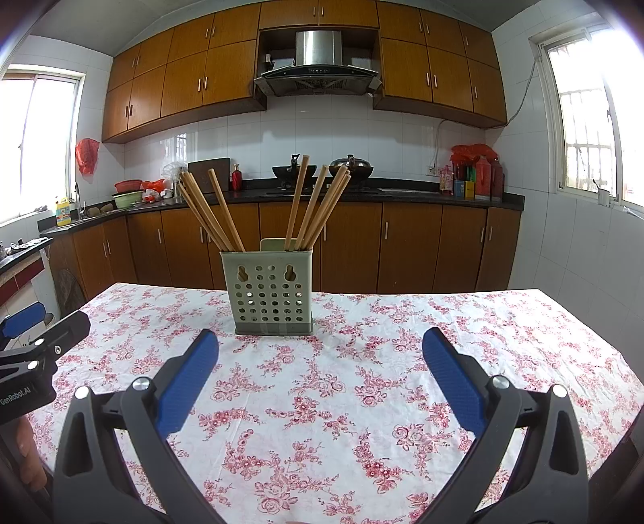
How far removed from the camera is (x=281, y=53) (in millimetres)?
1549

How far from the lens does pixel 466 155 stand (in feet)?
5.39

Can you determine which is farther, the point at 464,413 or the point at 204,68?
the point at 204,68

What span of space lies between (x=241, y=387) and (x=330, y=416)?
116mm

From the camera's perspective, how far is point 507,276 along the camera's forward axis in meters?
1.59

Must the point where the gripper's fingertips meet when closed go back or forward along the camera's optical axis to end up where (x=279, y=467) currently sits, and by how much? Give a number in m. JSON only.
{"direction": "forward", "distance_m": 0.042}

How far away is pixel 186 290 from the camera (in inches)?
20.06

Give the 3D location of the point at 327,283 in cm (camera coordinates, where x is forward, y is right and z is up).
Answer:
(162.8, 3.9, -13.8)

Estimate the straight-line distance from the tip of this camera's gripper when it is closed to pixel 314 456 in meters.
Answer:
0.16

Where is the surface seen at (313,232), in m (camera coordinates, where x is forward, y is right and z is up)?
(0.321, -0.010, 0.039)

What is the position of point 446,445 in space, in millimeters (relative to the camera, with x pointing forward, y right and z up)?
(180, 130, -190)

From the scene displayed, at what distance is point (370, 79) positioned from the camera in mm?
1353

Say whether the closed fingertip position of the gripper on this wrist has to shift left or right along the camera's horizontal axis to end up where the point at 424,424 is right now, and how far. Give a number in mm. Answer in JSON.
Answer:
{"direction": "right", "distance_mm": 112}

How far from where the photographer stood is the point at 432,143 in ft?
5.94

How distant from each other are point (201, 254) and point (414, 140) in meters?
1.90

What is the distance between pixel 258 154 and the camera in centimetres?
187.3

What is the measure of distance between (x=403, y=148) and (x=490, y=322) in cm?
183.8

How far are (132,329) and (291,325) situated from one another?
1.017ft

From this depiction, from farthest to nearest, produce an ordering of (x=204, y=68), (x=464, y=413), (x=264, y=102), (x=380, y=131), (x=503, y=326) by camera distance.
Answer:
(x=380, y=131)
(x=264, y=102)
(x=204, y=68)
(x=503, y=326)
(x=464, y=413)

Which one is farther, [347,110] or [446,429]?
[347,110]

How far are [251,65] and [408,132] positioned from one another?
136.6 cm

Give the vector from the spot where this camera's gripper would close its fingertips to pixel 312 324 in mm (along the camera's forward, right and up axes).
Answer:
(280, -15, -67)

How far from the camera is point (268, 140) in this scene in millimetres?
1837

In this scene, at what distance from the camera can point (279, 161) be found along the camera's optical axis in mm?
1892

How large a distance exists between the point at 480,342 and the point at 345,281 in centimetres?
128.4

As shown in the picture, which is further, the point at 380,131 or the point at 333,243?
the point at 380,131

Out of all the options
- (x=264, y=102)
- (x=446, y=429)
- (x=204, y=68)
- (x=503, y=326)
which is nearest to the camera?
(x=446, y=429)
